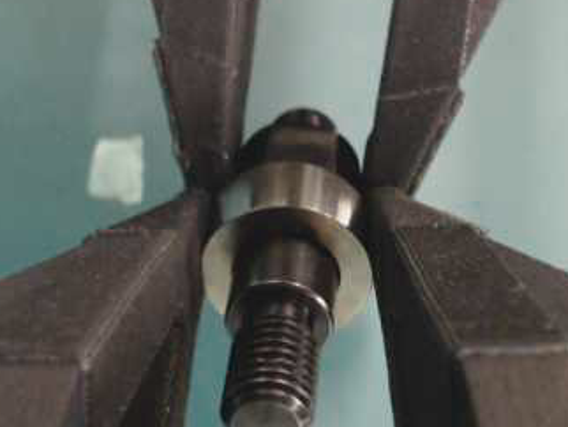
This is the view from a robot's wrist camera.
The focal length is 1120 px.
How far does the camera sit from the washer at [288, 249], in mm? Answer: about 156 millimeters
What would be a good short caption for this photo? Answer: Dark gripper fingers around a threaded metal part
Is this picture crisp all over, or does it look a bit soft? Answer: A bit soft and grainy
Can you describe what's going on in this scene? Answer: Dark, angular gripper fingers reach in from both sides around a metal part with a threaded end and a shiny collar. Behind it is a plain blue-green surface with a small pale patch on the left.
